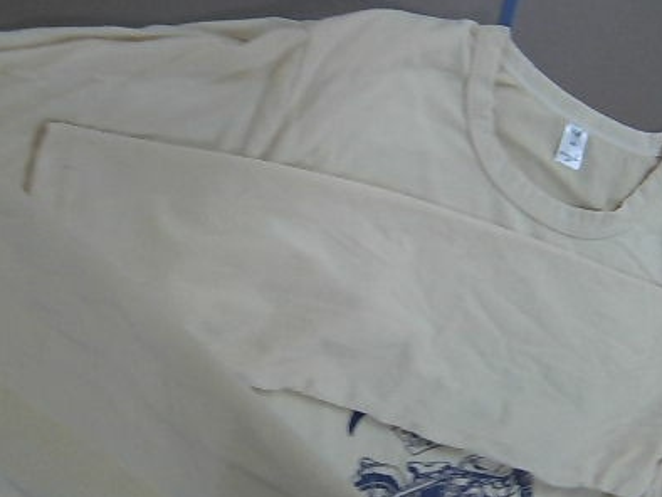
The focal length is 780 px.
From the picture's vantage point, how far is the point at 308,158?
1.286ft

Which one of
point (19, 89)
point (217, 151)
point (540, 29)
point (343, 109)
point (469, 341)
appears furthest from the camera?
point (540, 29)

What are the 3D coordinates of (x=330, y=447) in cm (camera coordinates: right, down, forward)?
(0.0, 10.2, 40.0)

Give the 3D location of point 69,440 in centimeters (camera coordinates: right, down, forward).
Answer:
(-7.4, 5.5, 22.4)

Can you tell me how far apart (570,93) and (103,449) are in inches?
14.48

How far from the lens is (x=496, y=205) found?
1.489 feet

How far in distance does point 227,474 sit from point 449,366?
23.6cm

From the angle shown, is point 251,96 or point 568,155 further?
point 568,155

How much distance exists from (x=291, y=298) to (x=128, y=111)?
11.6 centimetres

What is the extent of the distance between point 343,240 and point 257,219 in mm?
49

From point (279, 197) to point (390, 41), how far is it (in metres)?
0.106

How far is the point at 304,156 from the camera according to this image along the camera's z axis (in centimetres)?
39.1

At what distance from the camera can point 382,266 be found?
41.1cm

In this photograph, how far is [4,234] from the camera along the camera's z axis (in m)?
0.236

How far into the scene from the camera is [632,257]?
51.1 cm

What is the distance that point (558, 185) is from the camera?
47.8 centimetres

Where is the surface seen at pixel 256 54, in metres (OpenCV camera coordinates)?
(-0.036, -0.093, 0.376)

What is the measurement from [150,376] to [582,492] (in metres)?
0.364

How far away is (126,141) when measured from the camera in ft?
1.140

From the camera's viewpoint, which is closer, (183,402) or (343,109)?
(183,402)

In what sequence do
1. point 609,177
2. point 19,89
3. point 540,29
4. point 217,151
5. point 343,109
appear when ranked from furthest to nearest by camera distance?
point 609,177 → point 540,29 → point 343,109 → point 217,151 → point 19,89

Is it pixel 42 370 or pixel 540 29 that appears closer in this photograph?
pixel 42 370

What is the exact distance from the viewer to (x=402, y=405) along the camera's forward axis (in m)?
0.413
